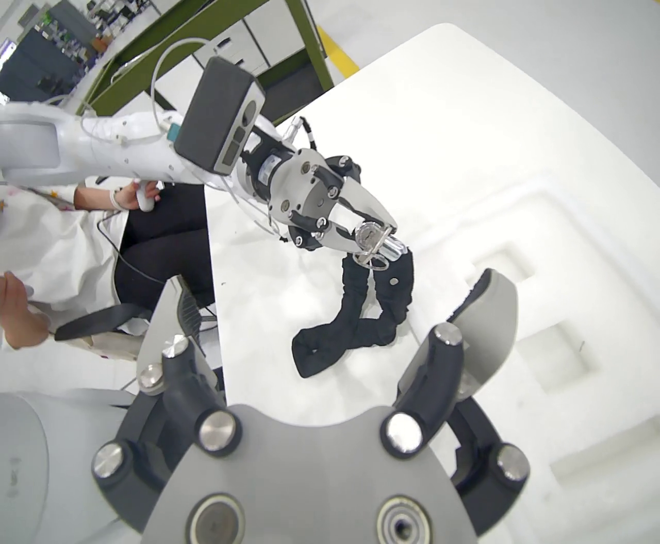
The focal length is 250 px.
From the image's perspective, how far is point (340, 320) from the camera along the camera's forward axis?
0.315 meters

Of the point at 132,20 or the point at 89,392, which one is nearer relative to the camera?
the point at 89,392

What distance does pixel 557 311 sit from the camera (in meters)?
0.221

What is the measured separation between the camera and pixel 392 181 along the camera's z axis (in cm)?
37.0

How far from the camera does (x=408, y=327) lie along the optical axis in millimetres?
295

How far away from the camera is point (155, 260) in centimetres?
61.2

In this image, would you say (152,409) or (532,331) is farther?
(532,331)

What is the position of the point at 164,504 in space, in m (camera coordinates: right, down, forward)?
(-0.032, 0.050, 0.046)

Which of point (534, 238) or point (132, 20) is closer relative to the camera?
point (534, 238)

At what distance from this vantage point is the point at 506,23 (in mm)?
1080

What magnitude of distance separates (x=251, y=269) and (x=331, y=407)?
0.254 m

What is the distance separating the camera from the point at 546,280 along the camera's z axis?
0.236 metres

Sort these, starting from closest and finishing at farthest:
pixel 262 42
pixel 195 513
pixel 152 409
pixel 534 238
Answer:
pixel 195 513
pixel 152 409
pixel 534 238
pixel 262 42

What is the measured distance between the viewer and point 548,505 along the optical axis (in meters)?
0.173

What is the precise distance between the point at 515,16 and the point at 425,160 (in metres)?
1.546

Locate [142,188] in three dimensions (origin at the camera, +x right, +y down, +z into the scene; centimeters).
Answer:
(-47.5, -19.8, 64.4)

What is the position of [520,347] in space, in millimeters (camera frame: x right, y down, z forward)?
(193, 82, 224)

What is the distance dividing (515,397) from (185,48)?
872mm

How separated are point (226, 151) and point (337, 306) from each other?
24.0 centimetres

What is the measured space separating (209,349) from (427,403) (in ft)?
2.582

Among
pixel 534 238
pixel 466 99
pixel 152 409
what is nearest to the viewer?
pixel 152 409

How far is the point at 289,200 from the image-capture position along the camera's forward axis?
232 millimetres

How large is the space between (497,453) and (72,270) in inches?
31.50
